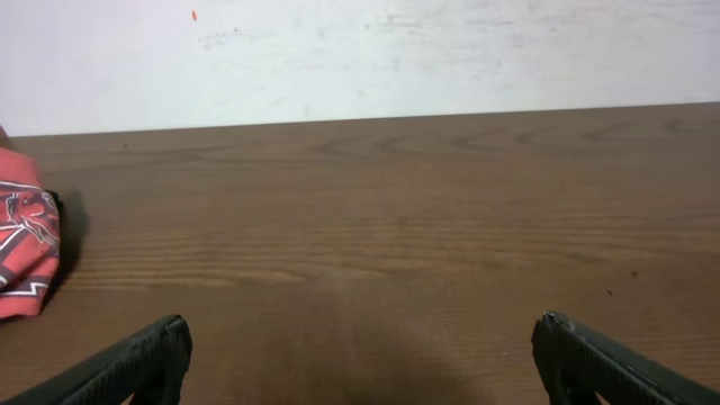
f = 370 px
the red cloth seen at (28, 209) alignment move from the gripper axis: 30.0cm left, 7.6cm down.
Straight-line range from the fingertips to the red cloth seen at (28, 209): 37.8cm.
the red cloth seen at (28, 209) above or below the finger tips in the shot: Above.
